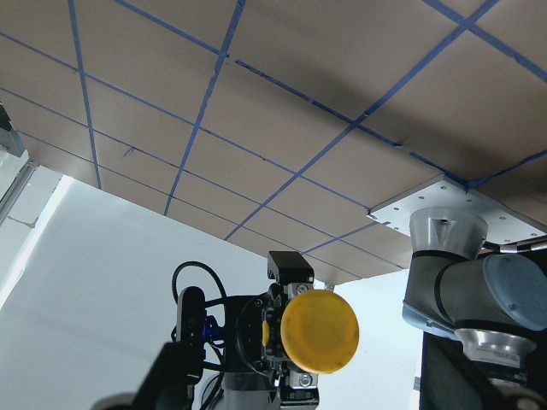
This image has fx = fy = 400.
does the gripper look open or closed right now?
it looks open, with the blurry dark fingers at the bottom edge well apart.
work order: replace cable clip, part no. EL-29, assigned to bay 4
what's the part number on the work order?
the part number is EL-29.
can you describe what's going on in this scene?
the view is tilted, showing a tan surface marked with a grid of blue lines next to a plain white area. a round orange piece sits in front of a black device with cables, and part of a grey robot arm with blue joint covers is on the right. dark, blurry shapes show at the bottom edge.
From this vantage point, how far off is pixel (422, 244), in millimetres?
791 mm
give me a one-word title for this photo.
robotics
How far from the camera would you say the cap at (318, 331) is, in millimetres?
228 mm
